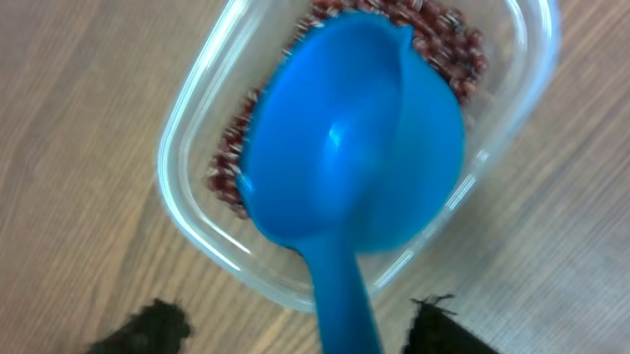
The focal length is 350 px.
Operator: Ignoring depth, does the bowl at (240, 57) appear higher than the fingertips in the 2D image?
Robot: yes
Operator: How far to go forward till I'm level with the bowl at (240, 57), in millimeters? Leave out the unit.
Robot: 153
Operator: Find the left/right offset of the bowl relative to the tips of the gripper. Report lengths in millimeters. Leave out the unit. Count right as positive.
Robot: -37
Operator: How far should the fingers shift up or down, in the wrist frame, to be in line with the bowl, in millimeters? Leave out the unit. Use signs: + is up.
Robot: 58
